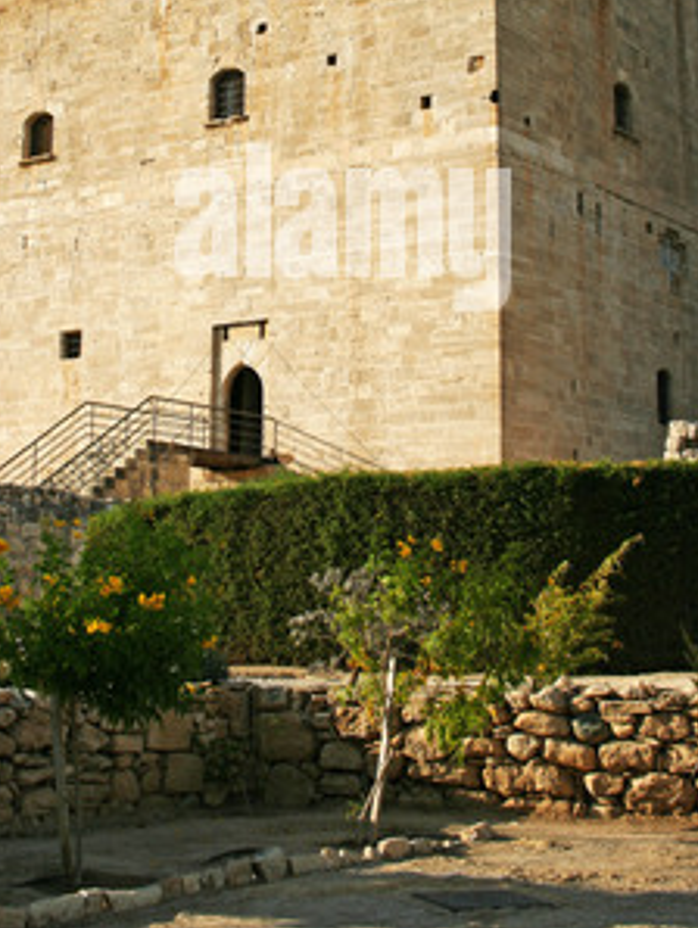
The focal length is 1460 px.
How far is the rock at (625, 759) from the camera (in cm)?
825.8
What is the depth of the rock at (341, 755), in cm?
916.4
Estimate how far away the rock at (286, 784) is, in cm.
914.8
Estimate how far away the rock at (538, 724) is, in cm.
851.6
